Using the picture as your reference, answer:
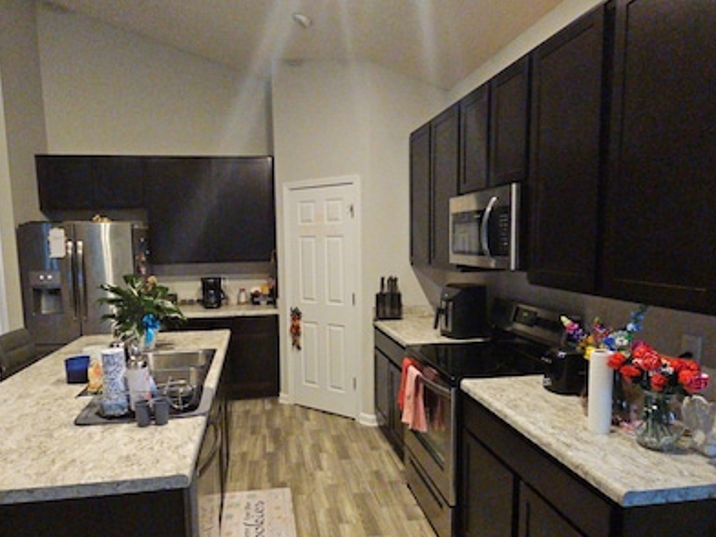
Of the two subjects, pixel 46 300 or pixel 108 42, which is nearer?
pixel 46 300

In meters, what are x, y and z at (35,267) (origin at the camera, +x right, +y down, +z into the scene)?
(-2.66, 0.00, 3.83)

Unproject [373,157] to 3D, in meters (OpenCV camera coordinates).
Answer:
(0.10, -0.87, 3.97)

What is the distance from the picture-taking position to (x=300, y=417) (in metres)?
4.15

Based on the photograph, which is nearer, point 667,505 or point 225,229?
point 667,505

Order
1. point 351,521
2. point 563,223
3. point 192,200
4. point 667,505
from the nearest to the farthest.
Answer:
1. point 667,505
2. point 563,223
3. point 351,521
4. point 192,200

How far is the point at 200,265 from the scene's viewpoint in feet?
16.2

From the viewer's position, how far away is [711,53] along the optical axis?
137 centimetres

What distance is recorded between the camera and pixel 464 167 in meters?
2.92

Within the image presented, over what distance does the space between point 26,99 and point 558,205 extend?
14.6ft

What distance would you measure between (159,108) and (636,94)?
4420mm

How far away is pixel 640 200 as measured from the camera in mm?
1611

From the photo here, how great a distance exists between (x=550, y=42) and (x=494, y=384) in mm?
1415

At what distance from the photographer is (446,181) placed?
321 centimetres

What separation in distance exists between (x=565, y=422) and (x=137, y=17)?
4.64 m

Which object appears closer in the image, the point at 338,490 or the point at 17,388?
the point at 17,388

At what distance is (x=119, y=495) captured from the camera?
50.2 inches

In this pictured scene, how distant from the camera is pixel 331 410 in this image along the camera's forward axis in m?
4.21

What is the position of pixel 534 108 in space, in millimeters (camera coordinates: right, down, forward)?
(744, -680, 2216)

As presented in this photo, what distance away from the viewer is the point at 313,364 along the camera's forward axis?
4310 mm

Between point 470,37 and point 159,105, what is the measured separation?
3.14 meters

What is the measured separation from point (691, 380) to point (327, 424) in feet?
9.84

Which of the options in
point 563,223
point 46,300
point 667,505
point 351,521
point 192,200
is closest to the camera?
point 667,505
